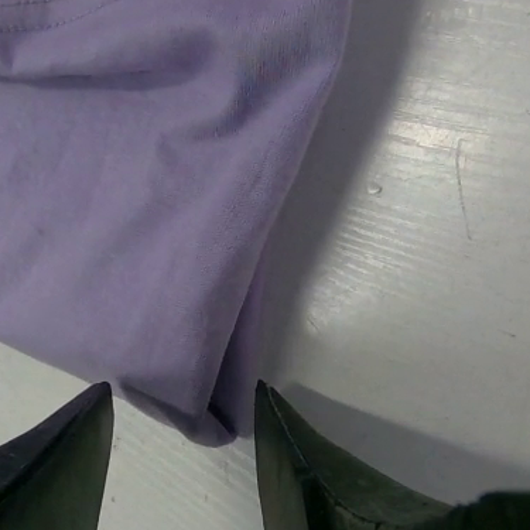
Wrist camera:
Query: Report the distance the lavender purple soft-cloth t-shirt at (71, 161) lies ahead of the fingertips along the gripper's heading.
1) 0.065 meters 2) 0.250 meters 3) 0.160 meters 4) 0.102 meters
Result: 1)
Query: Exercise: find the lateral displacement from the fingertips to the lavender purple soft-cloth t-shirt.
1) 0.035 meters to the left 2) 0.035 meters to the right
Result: 1)
